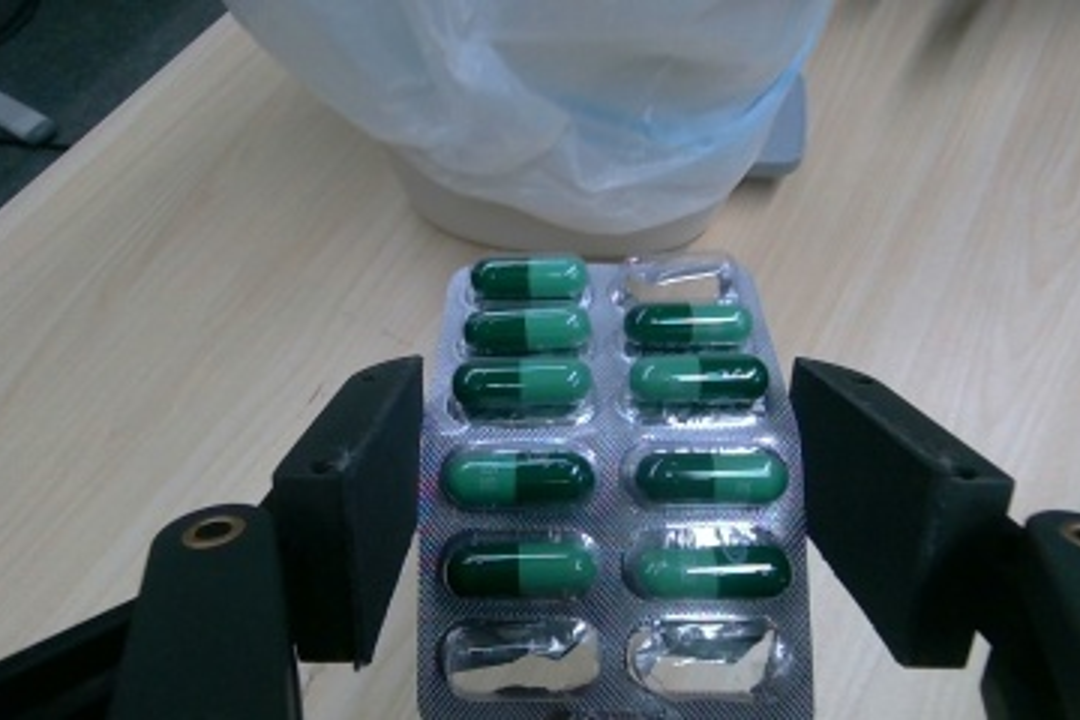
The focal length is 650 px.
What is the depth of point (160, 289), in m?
0.35
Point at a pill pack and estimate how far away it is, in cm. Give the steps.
Location: (616, 589)
Edge pixels: (421, 486), (799, 486)
Size in the image = 799 − 421 = 378 px
True size ≈ 5.0 cm
Distance from the camera = focal length × true size ÷ size in the image = 650 × 5.0 ÷ 378 = 8.6 cm
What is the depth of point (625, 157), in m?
0.23
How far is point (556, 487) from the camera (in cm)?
8.1
